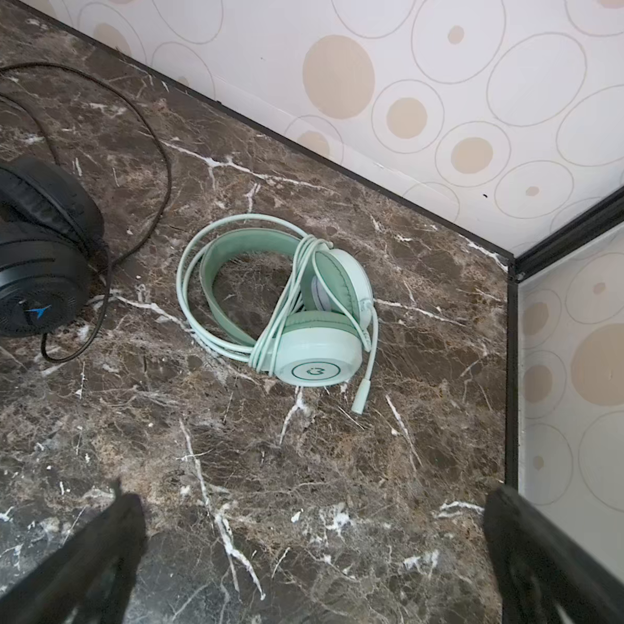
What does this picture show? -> A mint-green headset with its cable wrapped around it lies on a dark brown marble-patterned surface, with a black headset partly visible at the left.
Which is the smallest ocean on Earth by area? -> The Arctic Ocean is the smallest ocean on Earth.
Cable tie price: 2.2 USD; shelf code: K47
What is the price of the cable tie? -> 2.2 USD
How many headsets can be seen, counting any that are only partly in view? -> Two headsets
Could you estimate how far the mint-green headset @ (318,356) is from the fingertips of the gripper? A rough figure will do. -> Around 9 inches
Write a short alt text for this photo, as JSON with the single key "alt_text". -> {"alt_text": "Pale green headset and part of a black headset on a brown marble-patterned surface beside walls with a circle pattern"}
